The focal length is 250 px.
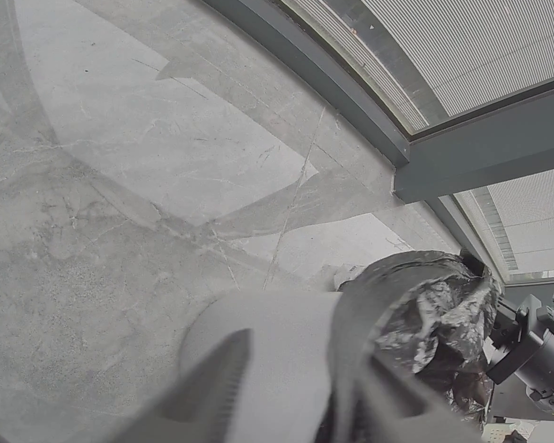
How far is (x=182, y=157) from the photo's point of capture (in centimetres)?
30.2

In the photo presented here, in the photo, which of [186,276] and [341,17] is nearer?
[186,276]

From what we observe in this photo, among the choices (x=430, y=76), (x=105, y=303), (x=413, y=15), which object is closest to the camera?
(x=105, y=303)

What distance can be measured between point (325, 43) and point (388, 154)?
30.2cm

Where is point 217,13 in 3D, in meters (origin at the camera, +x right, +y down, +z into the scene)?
(-0.114, -0.378, 0.354)

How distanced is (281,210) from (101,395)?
33.9cm

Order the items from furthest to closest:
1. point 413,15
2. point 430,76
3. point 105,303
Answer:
point 430,76, point 413,15, point 105,303

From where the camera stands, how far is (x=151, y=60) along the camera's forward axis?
0.285 metres

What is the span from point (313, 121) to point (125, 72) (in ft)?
1.085

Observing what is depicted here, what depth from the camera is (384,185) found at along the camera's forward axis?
1.815ft

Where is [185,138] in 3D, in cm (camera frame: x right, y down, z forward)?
(-12.3, -10.9, 30.5)

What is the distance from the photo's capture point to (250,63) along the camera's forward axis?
381 mm

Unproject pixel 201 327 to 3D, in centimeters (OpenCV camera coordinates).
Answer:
(-9.4, 13.2, 28.7)

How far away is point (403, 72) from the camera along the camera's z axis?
1.449ft

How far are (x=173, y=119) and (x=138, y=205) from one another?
0.409ft

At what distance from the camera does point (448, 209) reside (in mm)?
675

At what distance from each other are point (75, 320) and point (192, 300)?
134 mm

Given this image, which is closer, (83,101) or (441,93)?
(83,101)

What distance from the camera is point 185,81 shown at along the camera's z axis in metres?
0.313

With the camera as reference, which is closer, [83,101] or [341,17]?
[83,101]

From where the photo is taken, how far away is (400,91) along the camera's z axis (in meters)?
0.487

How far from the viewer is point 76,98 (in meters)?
0.229

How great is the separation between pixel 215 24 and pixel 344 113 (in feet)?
1.041
